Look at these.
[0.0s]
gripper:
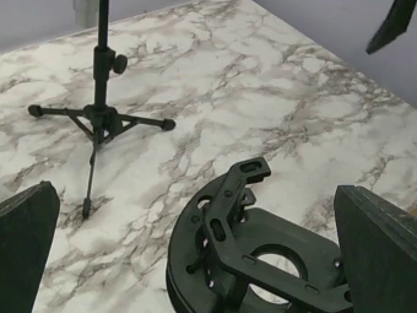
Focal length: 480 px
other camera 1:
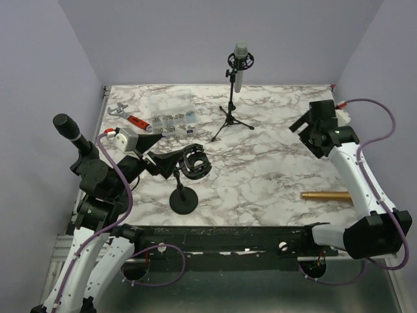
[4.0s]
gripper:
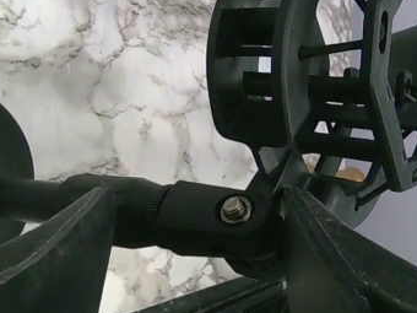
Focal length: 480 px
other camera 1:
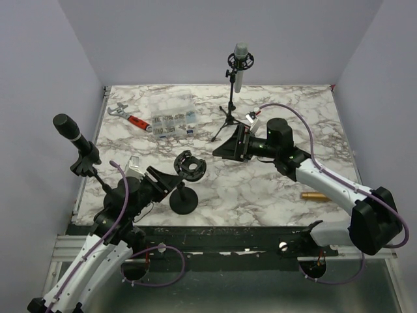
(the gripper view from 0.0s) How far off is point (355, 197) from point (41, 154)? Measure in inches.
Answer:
21.5 in
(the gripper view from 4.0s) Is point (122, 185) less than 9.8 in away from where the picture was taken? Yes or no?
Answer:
Yes.
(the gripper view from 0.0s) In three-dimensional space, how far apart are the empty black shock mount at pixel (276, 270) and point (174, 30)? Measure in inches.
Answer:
Around 29.1 in.
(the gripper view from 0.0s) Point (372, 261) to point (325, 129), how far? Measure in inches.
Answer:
Roughly 26.1 in in a straight line.
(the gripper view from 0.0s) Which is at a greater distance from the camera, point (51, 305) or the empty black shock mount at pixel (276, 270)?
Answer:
Point (51, 305) is further.
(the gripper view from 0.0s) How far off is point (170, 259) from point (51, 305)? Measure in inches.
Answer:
Roughly 12.3 in.
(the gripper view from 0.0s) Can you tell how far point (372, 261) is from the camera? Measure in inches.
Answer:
I'd estimate 4.5 in.
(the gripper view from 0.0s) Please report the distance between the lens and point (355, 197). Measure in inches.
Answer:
Approximately 5.1 in.
